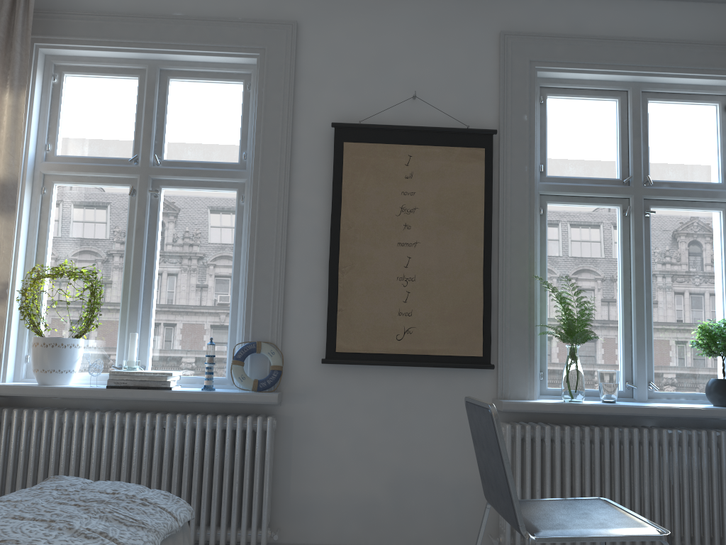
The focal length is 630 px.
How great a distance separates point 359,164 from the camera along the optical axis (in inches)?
116

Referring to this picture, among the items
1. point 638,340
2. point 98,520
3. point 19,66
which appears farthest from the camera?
point 638,340

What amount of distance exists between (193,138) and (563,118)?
1868 millimetres

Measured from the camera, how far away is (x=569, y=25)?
10.3 ft

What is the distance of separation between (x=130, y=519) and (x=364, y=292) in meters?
1.76

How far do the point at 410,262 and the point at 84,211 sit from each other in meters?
1.60

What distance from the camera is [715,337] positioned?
289cm

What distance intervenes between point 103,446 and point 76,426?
144 millimetres

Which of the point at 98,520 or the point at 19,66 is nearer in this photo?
the point at 98,520

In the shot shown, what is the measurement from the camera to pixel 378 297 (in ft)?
9.51

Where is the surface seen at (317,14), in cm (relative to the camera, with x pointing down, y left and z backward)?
(-132, 22, -309)

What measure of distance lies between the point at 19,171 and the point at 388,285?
180 centimetres

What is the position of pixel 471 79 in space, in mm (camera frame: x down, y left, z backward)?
(-998, -532, -3076)

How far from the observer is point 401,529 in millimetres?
2816

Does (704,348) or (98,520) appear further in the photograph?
(704,348)

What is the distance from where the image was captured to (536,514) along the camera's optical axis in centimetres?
198

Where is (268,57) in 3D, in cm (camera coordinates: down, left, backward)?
(-109, 46, -304)

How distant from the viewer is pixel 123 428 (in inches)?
108

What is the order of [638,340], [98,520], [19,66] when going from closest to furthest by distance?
[98,520], [19,66], [638,340]

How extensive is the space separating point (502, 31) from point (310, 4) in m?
0.95

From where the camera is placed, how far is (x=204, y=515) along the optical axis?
2658 millimetres

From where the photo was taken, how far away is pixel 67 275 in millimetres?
2858

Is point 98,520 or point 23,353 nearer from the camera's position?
point 98,520
